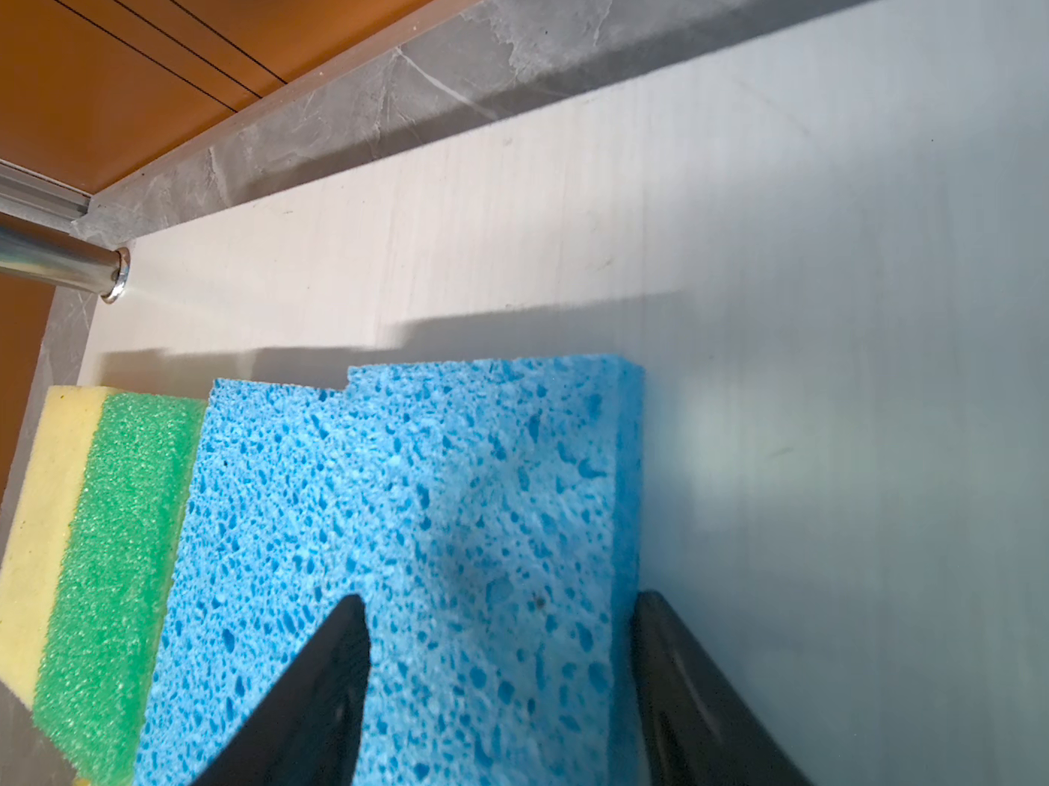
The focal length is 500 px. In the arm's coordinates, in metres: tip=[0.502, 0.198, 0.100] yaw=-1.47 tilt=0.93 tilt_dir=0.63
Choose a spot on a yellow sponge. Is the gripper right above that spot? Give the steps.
Yellow sponge: at (16, 631)
Where the gripper would land: (506, 614)
Gap right in the picture ≈ -0.241 m
Gap up in the picture ≈ -0.029 m
Picture right, in the arm's axes = (cos(yaw), sin(yaw)) = (cos(-1.47), sin(-1.47)) = (0.101, -0.995)
Picture up, in the arm's axes = (-sin(yaw), cos(yaw)) = (0.995, 0.101)
Move = gap right * picture right + gap up * picture up = -0.241 * (0.101, -0.995) + (-0.029) * (0.995, 0.101) = (-0.053, 0.237) m
Goal = tip + move = (0.502, 0.198) + (-0.053, 0.237) = (0.449, 0.435) m
Distance to move = sqrt((-0.053)^2 + 0.237^2) = 0.243 m
Lined up (within 0.02 m)? 0.243 >= 0.02, so no
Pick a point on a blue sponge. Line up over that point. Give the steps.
Blue sponge: at (438, 490)
Where the gripper would land: (506, 614)
Gap right in the picture ≈ -0.018 m
Gap up in the picture ≈ 0.022 m
Picture right, in the arm's axes = (cos(yaw), sin(yaw)) = (cos(-1.47), sin(-1.47)) = (0.101, -0.995)
Picture up, in the arm's axes = (-sin(yaw), cos(yaw)) = (0.995, 0.101)
Move = gap right * picture right + gap up * picture up = -0.018 * (0.101, -0.995) + 0.022 * (0.995, 0.101) = (0.020, 0.020) m
Goal = tip + move = (0.502, 0.198) + (0.020, 0.020) = (0.522, 0.218) m
Distance to move = sqrt(0.020^2 + 0.020^2) = 0.028 m
Already lined up (within 0.02 m)? 0.028 >= 0.02, so no
